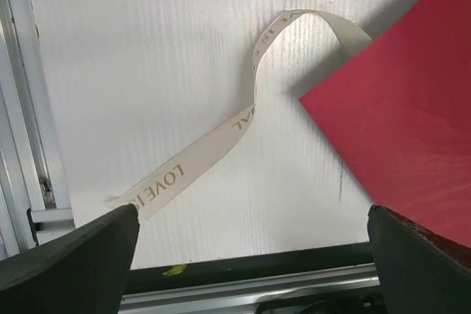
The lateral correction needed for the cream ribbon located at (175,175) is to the left.
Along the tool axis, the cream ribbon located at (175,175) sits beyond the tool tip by 0.10 meters.
